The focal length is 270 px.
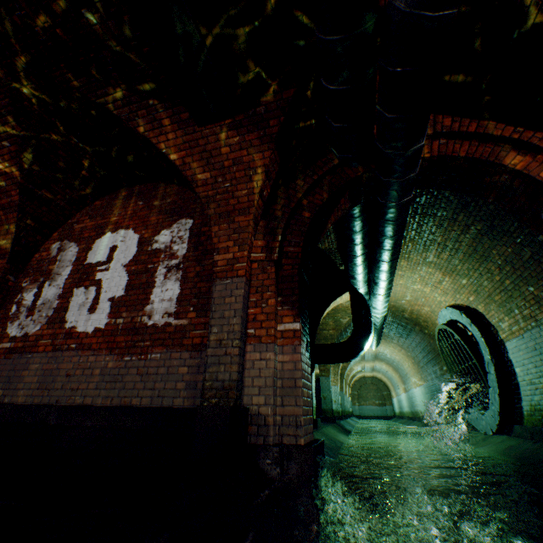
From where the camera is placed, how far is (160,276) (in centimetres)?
431

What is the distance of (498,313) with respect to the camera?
243 inches

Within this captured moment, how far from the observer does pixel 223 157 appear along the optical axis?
3.98 m

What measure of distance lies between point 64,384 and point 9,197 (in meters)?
3.76

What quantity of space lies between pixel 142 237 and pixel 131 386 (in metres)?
2.50

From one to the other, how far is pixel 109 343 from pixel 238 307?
2.15 m

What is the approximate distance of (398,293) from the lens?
9.92 m

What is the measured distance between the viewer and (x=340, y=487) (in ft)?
9.64

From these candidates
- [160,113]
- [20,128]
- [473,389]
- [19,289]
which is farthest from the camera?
[473,389]

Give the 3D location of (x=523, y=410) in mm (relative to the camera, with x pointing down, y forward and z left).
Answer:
(2970, 5812, -5386)

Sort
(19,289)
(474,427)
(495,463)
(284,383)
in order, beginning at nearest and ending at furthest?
1. (284,383)
2. (495,463)
3. (19,289)
4. (474,427)

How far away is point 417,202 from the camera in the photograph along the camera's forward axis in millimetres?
5664

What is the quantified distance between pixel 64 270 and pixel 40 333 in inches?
47.4

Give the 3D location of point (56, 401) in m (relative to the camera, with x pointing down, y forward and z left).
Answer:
(1.84, 3.83, 3.04)

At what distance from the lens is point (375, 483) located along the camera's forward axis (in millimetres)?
3291

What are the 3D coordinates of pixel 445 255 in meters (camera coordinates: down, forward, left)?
(-0.39, 6.73, -4.32)

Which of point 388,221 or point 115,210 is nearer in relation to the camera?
point 388,221

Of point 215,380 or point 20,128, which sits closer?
point 215,380

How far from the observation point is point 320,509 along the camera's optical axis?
2.21 meters

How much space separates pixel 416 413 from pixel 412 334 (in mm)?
8681

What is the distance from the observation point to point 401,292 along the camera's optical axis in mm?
9695

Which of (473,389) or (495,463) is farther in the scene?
(473,389)

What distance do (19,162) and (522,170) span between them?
7.65 m
